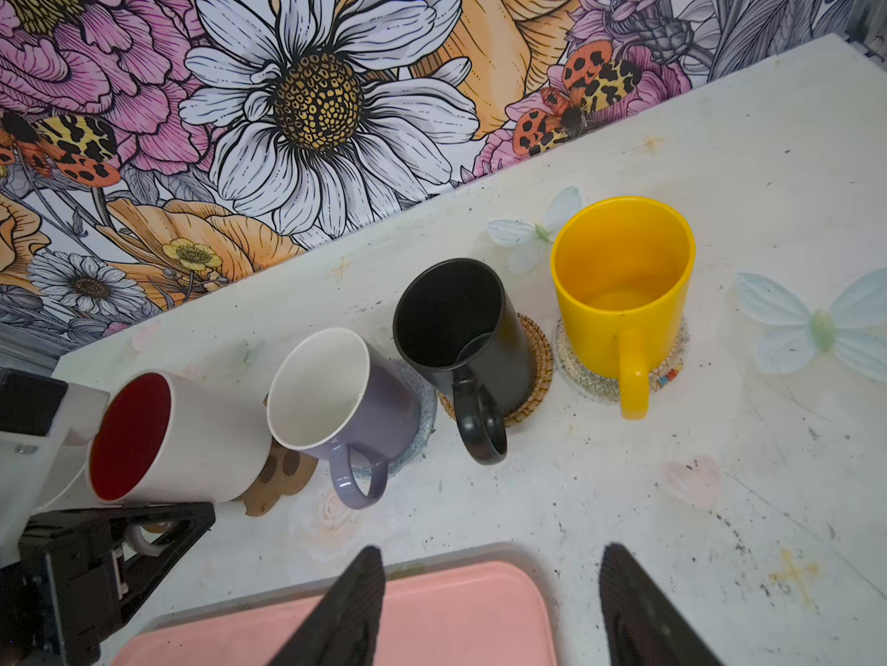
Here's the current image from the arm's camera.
(1) quick check: the paw-print coaster near (x=279, y=479) left or right of the tool tip
Solution: left
(2) Looking down from my wrist, is the pale woven coaster near (x=668, y=369) off to my left?
Solution: No.
(3) Compute the lateral displacement of the grey-blue coaster near (x=424, y=427) from the center of the fingertips. Report lengths in cm.
Solution: left by 5.4
(4) Compared with the jaws, is the rattan coaster near (x=543, y=368) on the left or the right?
Solution: right
(5) How far ahead along the tool axis is the paw-print coaster near (x=279, y=479) from the TCP? Report lengths in cm. Number only.
Solution: 20.4
